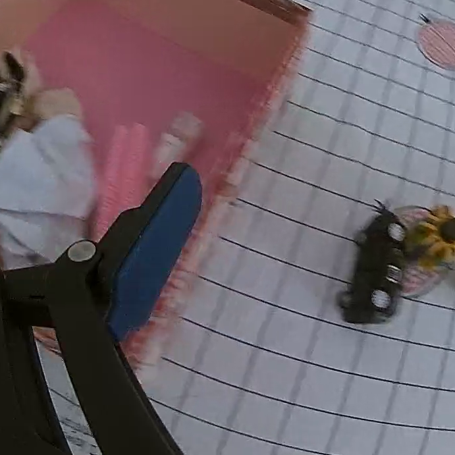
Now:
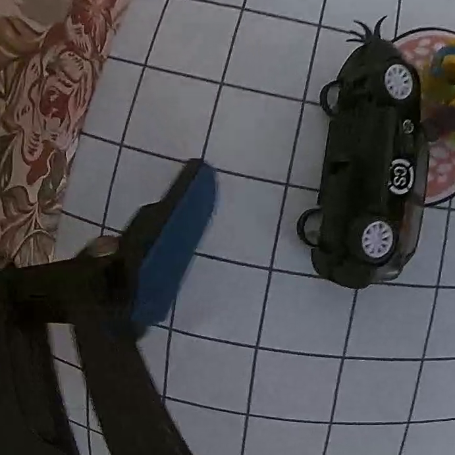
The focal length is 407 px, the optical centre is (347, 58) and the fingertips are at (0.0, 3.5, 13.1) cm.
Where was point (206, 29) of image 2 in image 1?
[295, 193]
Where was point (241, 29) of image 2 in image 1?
[314, 196]
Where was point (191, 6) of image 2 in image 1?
[287, 180]
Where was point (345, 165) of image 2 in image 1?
[368, 268]
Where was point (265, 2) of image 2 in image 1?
[327, 184]
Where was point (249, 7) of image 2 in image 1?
[318, 185]
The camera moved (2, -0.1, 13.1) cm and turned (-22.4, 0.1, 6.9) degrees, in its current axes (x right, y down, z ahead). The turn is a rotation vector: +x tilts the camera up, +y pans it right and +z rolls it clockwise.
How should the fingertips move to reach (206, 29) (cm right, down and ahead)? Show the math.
In image 1: (295, 193)
Lens distortion: small
With the camera's turn undone = (295, 193) rotated by (22.4, -0.1, -6.9) degrees = (303, 35)
Parallax in x = 303 − 206 = 97 px
Pixels from centre = 303 − 347 = -44 px
Depth = (focal length × move right − pixels from centre × move ahead) ÷ parallax = (407 × 2 − (-44) × 13.1) ÷ 97 = (814 − (-576.4)) ÷ 97 = 1390.4 ÷ 97 = 14.3 cm
Right of the camera ≈ -5.2 cm
Down from the camera ≈ -1.1 cm
From the fingertips = (right, down, depth) − fingertips = (-5.2, -1.1, 14.3) − (0.0, 3.5, 13.1) = (-5.2, -4.6, 1.2) cm
If I closed now, would that point be between the fingertips? no
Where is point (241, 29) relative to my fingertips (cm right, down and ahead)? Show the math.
In image 1: (314, 196)
Lens distortion: small
With the camera's turn undone = (314, 196) rotated by (22.4, -0.1, -6.9) degrees = (322, 35)
Parallax in x = 322 − 241 = 81 px
Pixels from centre = 322 − 347 = -25 px
Depth = (focal length × move right − pixels from centre × move ahead) ÷ parallax = (407 × 2 − (-25) × 13.1) ÷ 81 = (814 − (-327.5)) ÷ 81 = 1141.5 ÷ 81 = 14.1 cm
Right of the camera = (x − centre x) × depth ÷ focal length = (241 − 347) × 14.1 ÷ 407 = -3.7 cm
Down from the camera = (y − centre y) × depth ÷ focal length = (29 − 58) × 14.1 ÷ 407 = -1.0 cm
From the fingertips = (right, down, depth) − fingertips = (-3.7, -1.0, 14.1) − (0.0, 3.5, 13.1) = (-3.7, -4.5, 1.0) cm
If I closed now, would that point be between the fingertips? no
